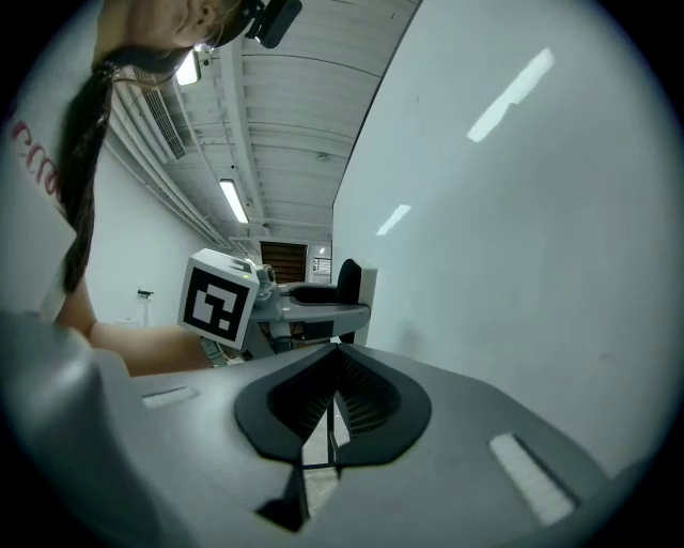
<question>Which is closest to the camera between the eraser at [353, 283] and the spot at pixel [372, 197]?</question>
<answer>the eraser at [353, 283]</answer>
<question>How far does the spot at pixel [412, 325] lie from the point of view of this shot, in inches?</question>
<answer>7.9 in</answer>
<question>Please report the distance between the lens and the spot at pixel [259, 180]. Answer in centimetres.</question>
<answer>175.0 cm</answer>
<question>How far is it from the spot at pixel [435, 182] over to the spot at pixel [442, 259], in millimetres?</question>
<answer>90 mm</answer>
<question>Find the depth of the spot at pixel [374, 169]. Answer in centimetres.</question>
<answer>31.7 cm</answer>
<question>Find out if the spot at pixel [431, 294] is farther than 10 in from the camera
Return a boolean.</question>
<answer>false</answer>
